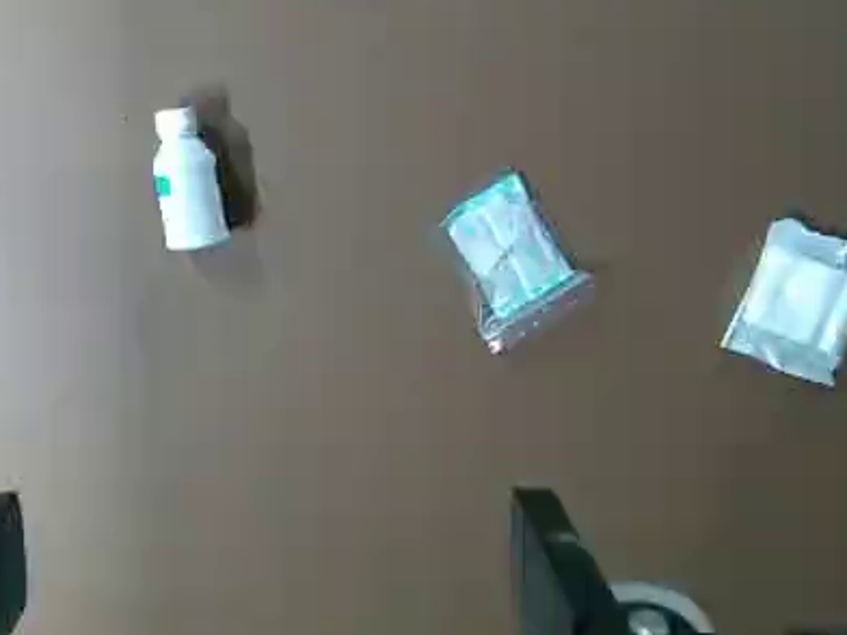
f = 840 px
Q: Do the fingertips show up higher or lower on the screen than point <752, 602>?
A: Higher
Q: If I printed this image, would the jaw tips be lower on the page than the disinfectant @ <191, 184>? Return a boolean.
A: True
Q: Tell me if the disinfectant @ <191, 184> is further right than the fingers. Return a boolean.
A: False
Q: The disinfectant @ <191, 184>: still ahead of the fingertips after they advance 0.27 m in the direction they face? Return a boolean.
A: True
